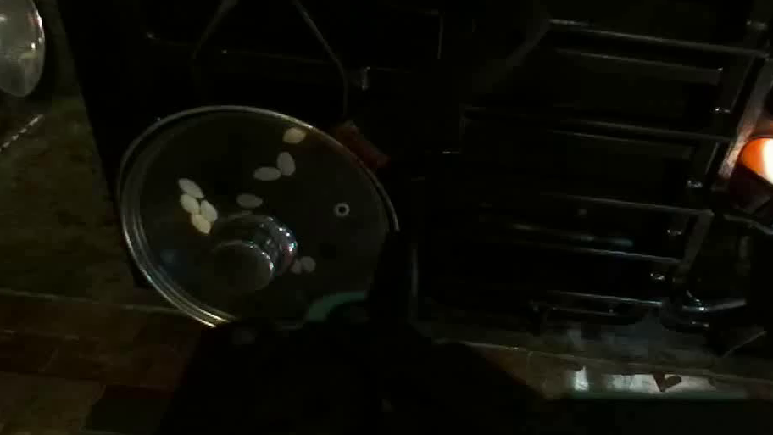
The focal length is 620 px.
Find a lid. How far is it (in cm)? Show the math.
Position in the image: (297, 209)
Opposite edges: (120, 221), (390, 206)
Span in the image = √((390 - 120)² + (221 - 206)²) = 270 px
Actual span ≈ 19.5 cm
Distance from the camera = focal length × actual span / span in the image = 620 × 19.5 / 270 = 44.8 cm
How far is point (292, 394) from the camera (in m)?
0.110
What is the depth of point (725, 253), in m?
0.526
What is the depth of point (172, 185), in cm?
46.5
